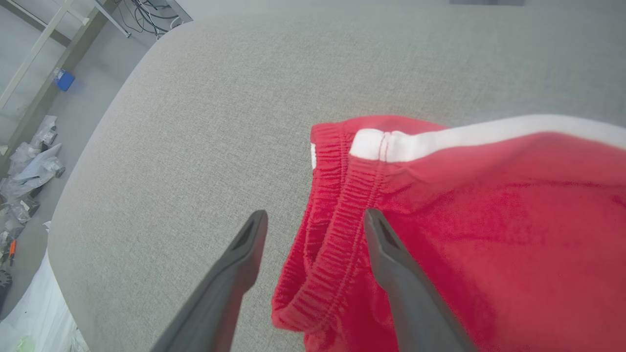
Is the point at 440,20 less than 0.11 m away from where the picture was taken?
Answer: No
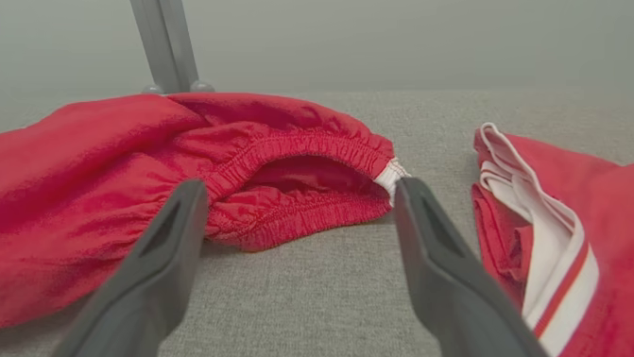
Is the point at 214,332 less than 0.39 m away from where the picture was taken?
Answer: Yes
